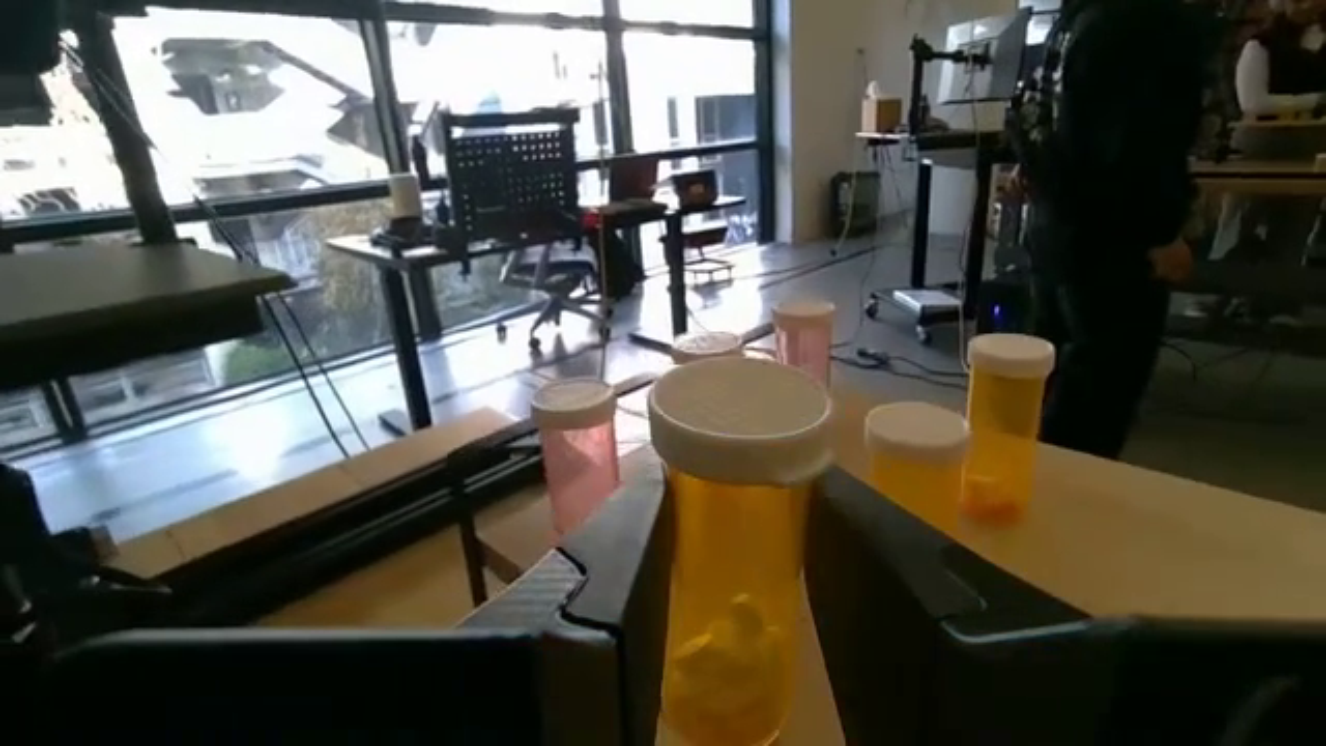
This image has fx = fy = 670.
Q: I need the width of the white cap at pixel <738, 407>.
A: 0.9 in
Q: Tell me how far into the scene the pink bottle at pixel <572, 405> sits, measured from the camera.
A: 8.0 in
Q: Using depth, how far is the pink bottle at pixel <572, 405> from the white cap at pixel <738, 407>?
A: 4.6 in
